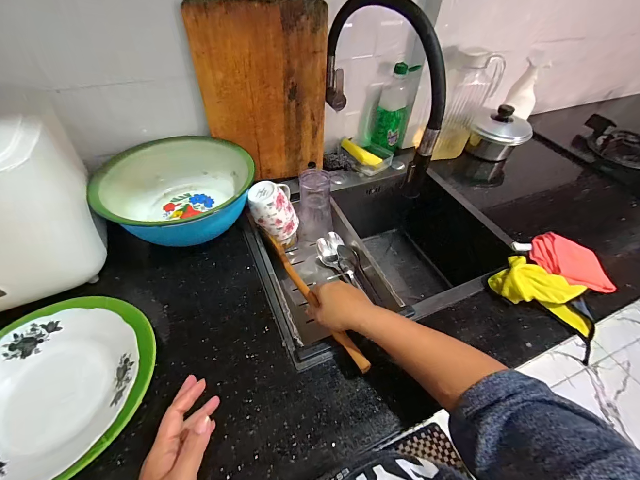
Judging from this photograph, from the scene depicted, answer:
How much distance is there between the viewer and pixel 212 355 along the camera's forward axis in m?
0.44

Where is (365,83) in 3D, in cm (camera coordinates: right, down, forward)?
(11.5, -39.5, 74.6)

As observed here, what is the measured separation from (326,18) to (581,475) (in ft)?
2.21

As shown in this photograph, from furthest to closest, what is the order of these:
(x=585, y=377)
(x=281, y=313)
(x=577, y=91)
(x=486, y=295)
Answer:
(x=585, y=377) → (x=577, y=91) → (x=486, y=295) → (x=281, y=313)

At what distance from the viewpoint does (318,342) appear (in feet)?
1.49

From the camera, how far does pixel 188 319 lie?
478mm

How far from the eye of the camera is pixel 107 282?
1.684 feet

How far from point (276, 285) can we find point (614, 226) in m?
0.88

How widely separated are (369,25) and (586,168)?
2.572 feet

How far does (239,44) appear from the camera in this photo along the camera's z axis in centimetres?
53.2

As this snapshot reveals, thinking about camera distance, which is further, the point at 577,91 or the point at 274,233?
the point at 577,91

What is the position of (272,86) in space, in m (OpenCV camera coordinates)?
(-0.096, -0.309, 0.595)

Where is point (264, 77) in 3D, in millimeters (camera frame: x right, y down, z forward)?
(-109, -320, 579)

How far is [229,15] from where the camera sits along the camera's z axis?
502mm

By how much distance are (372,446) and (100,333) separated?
1.329 ft

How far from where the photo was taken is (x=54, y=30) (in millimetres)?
467

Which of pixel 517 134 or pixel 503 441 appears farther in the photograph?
pixel 517 134

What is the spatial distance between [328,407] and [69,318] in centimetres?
39.4

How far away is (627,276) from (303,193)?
87.3 cm

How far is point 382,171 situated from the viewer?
2.528 feet

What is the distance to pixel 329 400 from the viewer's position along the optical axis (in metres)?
0.41

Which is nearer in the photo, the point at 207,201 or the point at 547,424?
the point at 547,424

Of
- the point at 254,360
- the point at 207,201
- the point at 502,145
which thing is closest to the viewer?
the point at 254,360
